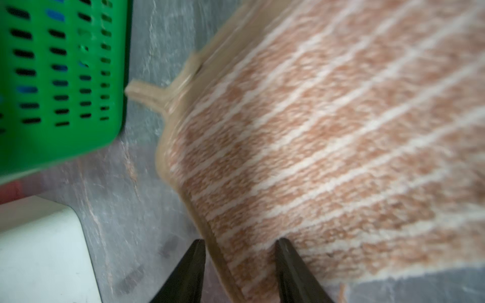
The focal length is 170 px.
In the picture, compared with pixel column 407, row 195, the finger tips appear lower.
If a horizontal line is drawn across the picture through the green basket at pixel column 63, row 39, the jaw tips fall below it.
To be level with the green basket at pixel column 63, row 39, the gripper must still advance 3.9 cm.
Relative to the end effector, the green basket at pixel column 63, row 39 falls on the left.
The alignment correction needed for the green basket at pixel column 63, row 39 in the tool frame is 9.1 cm left and 9.6 cm up.
